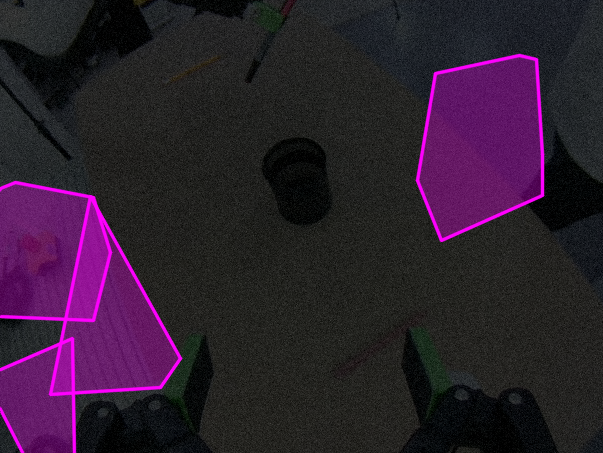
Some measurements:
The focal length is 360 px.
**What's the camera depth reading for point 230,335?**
468 mm

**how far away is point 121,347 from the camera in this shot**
620 mm

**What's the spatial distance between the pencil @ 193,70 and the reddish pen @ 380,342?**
664 mm

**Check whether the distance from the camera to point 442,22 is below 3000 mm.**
yes

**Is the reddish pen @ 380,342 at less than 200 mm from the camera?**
no

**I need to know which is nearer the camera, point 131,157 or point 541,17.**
point 131,157

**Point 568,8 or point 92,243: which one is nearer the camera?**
point 92,243

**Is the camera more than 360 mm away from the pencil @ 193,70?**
yes

